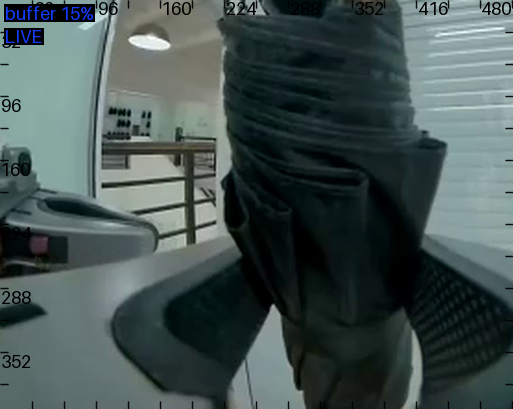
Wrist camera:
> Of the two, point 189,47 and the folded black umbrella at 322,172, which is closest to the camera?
The folded black umbrella at 322,172
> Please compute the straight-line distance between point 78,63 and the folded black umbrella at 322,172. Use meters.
1.328 metres
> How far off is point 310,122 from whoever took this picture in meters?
0.062 metres
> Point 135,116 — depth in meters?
3.829 metres
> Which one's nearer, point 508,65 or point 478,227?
Point 508,65
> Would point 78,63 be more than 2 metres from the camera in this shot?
No
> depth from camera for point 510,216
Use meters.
0.284 metres
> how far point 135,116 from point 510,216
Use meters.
4.261 metres
